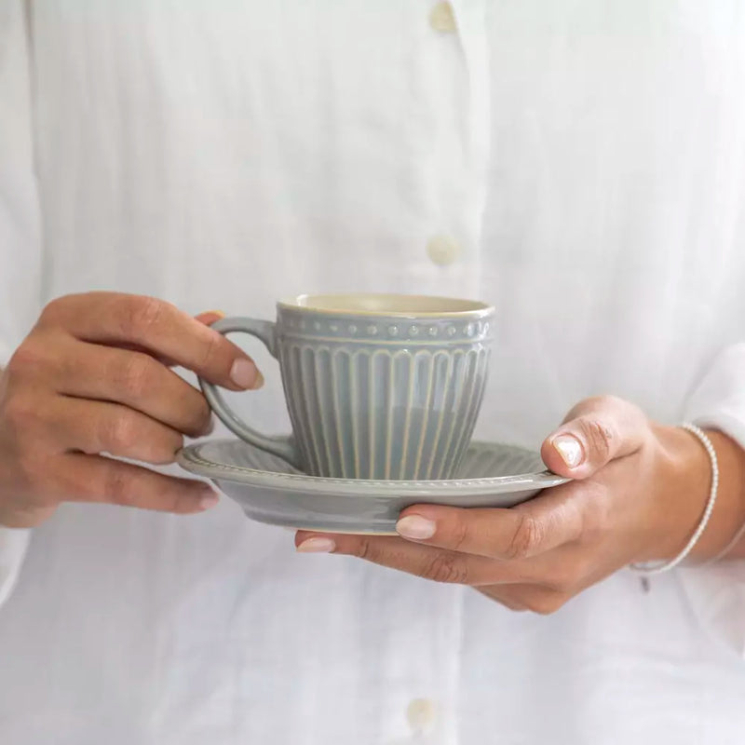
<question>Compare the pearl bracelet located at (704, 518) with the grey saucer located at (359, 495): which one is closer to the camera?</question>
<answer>The grey saucer is closer.</answer>
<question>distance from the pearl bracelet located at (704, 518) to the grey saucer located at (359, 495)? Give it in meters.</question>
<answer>Around 0.213 m, point to point.</answer>
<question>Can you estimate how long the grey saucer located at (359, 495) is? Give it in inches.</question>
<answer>5.6 in, roughly.</answer>
